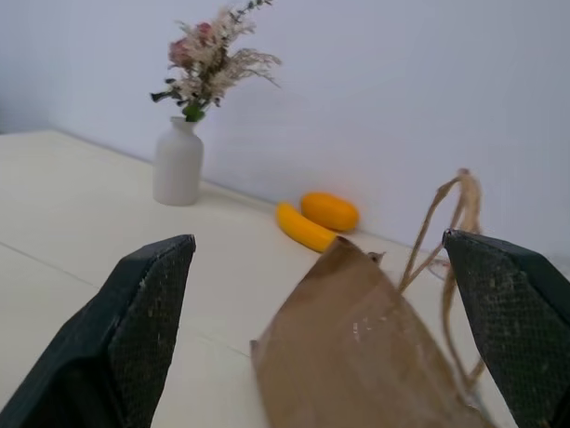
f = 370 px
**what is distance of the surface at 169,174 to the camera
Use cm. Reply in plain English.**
Depth: 61.0 centimetres.

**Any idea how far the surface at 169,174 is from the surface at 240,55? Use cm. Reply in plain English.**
The distance is about 22.2 centimetres.

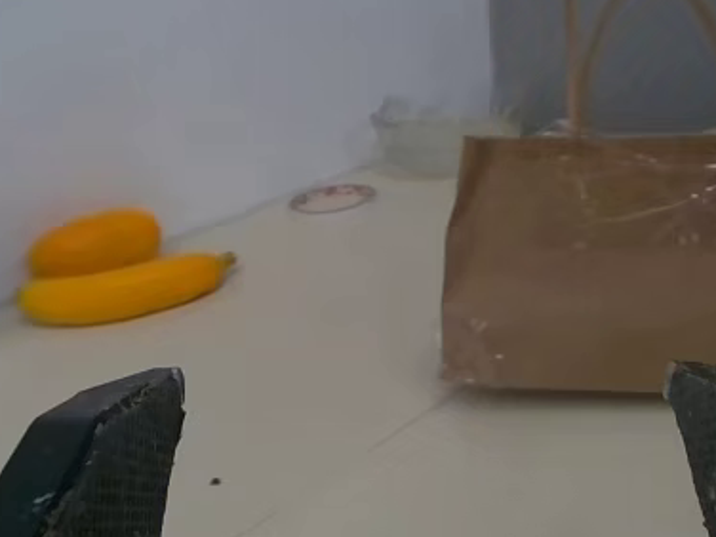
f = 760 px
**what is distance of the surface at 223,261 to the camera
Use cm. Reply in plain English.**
Depth: 63.0 centimetres.

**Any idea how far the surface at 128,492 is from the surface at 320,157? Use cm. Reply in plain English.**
The distance is about 83.6 centimetres.

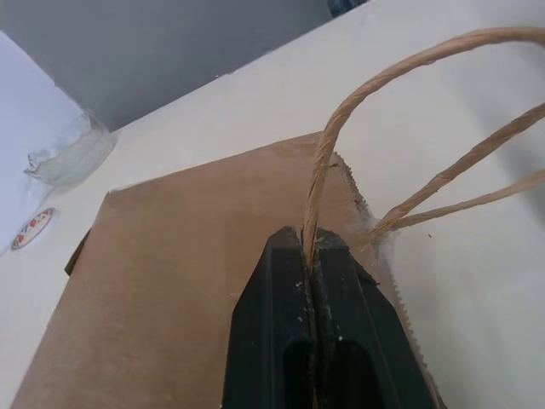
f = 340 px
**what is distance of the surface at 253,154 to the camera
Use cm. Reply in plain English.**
Depth: 16.0 centimetres.

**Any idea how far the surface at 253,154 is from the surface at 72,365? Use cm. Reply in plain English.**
The distance is about 11.1 centimetres.

